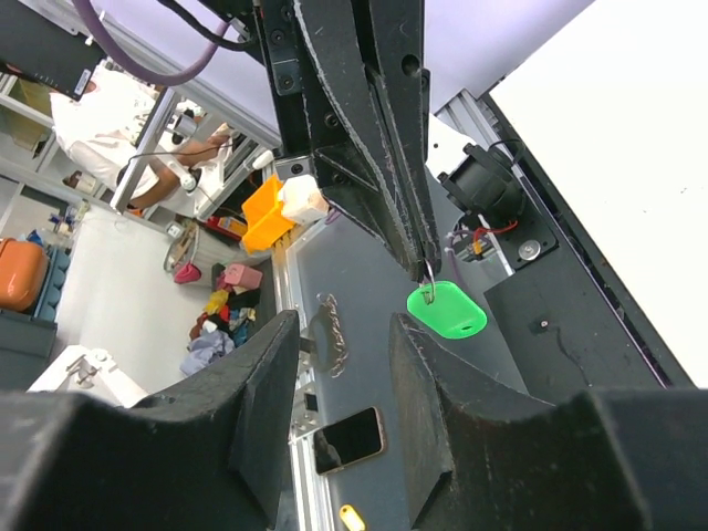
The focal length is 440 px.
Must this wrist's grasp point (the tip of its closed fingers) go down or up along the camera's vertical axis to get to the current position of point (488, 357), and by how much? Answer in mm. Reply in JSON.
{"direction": "down", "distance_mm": 109}

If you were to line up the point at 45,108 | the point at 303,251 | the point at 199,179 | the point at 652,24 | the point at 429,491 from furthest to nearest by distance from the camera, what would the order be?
1. the point at 45,108
2. the point at 199,179
3. the point at 303,251
4. the point at 652,24
5. the point at 429,491

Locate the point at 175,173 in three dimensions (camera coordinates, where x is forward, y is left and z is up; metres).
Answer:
(1.379, 0.561, 0.289)

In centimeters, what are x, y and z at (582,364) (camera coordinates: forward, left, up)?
(50.5, -26.9, -11.7)

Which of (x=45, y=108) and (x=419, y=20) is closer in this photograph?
(x=419, y=20)

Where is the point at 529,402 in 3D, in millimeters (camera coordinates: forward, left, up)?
(70, -29, -22)

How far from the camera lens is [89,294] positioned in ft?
7.598

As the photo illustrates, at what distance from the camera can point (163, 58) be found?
0.646 metres

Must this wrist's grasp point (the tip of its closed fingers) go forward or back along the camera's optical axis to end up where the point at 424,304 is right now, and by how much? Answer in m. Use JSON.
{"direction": "forward", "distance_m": 0.020}

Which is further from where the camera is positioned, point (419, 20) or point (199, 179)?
point (199, 179)

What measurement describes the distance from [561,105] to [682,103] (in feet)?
0.516

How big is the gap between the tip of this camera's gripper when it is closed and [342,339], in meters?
0.669

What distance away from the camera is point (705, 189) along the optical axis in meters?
0.479

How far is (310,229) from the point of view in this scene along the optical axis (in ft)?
3.318

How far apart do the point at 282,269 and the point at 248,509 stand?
3.207 ft

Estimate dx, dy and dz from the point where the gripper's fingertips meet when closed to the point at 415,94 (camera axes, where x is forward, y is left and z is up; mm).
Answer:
(17, -27, 84)

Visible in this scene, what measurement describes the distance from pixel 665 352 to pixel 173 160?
1348 mm

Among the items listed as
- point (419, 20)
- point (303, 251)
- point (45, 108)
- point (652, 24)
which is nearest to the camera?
point (419, 20)

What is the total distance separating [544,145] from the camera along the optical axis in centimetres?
64.7

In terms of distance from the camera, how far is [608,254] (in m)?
0.527

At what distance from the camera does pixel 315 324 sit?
872 millimetres

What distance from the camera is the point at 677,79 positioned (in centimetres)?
54.2

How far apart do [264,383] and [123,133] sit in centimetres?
142.8

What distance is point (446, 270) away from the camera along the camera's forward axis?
27.31 inches

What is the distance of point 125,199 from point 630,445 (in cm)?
99.0

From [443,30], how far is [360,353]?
56.7cm

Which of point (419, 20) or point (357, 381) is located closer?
point (419, 20)
